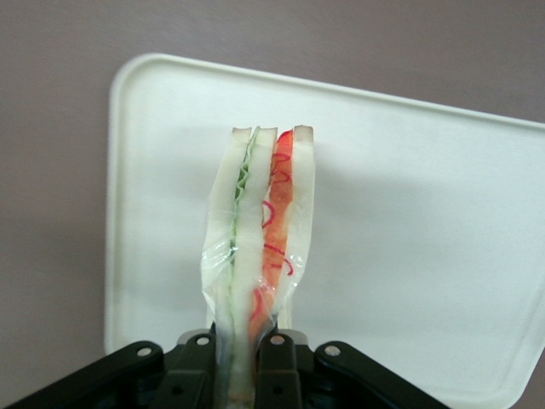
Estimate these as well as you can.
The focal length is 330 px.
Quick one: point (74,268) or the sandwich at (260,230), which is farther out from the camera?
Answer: I think point (74,268).
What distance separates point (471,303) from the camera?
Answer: Close to 11.3 inches.
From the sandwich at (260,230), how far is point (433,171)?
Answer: The distance is about 7.1 inches.
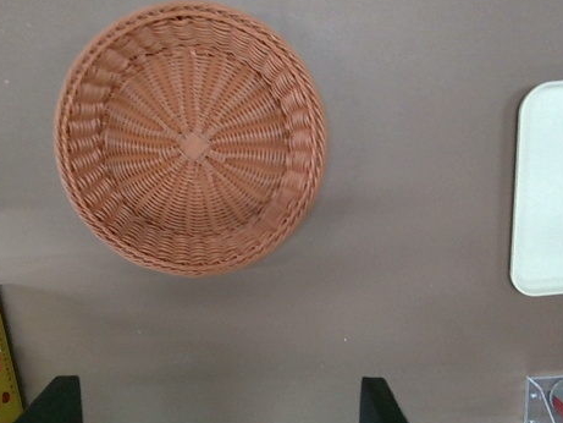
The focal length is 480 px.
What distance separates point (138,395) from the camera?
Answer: Close to 25.0 inches.
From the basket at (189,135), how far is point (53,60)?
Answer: The distance is about 7.0 inches.
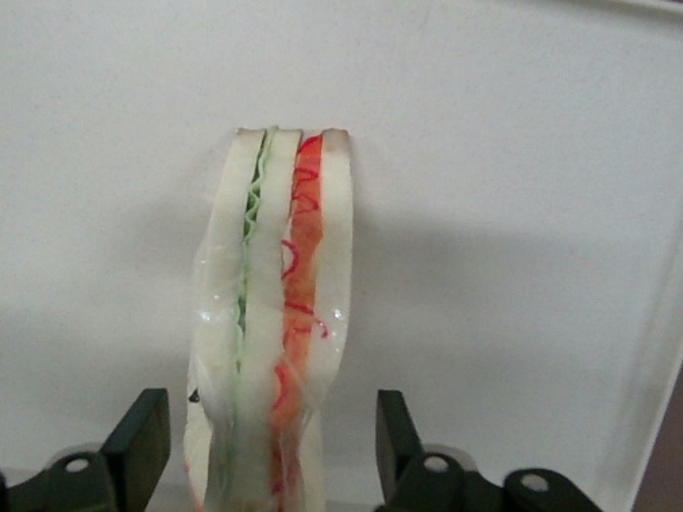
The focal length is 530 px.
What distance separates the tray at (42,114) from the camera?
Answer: Close to 7.9 inches.
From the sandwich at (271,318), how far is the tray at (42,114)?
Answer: The distance is about 5.2 inches.
